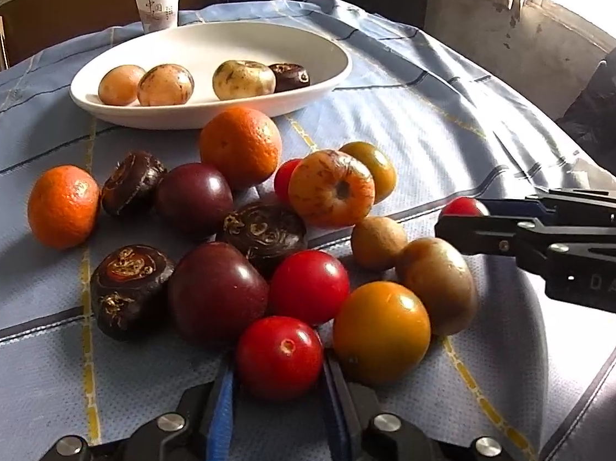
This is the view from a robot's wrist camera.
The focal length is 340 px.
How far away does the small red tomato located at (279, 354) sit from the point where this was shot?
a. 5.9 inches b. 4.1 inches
b
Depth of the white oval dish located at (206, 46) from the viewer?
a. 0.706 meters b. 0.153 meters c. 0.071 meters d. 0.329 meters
d
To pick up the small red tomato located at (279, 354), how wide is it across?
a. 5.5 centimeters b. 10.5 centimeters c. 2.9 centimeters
c
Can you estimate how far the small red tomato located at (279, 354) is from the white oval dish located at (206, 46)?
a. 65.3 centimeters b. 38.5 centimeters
b
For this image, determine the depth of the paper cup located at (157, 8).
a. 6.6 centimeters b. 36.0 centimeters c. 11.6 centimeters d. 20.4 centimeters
b
